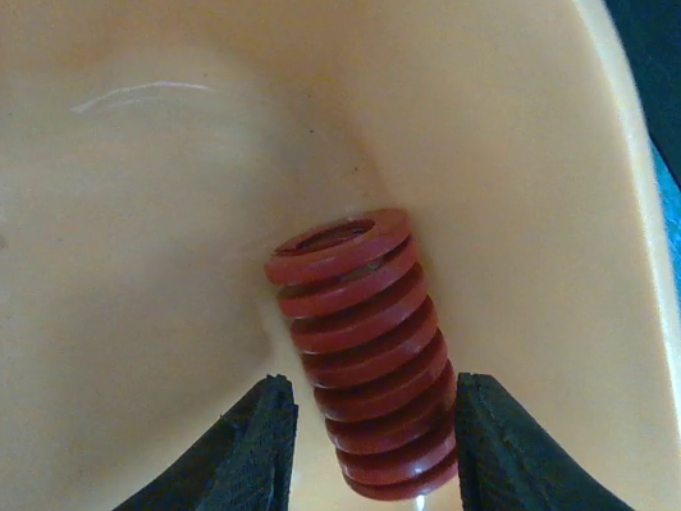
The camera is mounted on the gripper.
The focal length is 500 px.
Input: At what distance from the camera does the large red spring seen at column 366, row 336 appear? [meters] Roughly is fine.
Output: about 0.09 m
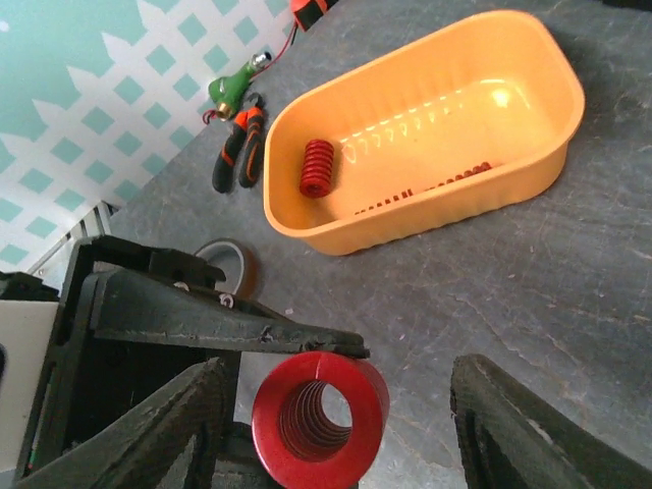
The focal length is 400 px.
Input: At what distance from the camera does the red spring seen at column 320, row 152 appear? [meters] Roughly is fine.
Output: about 0.38 m
